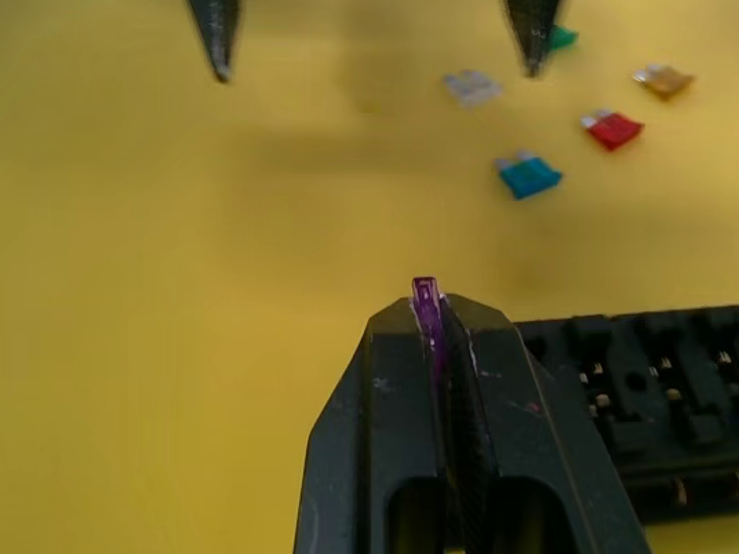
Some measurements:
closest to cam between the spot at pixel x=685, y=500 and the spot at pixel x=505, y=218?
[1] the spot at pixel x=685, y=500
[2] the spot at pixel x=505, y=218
[1]

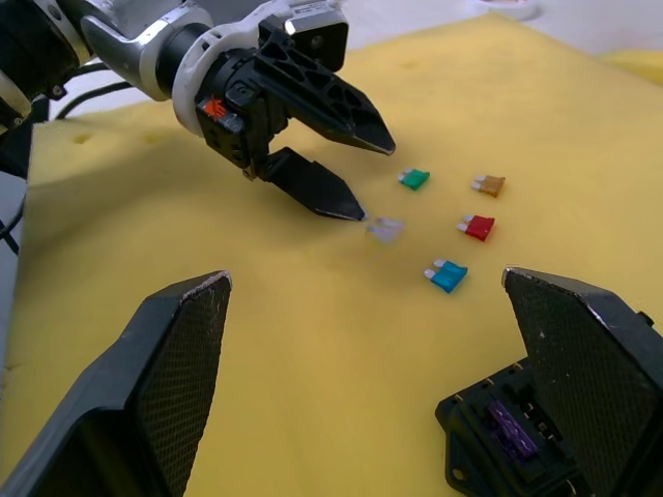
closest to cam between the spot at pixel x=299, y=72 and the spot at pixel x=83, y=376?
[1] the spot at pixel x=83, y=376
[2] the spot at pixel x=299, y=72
[1]

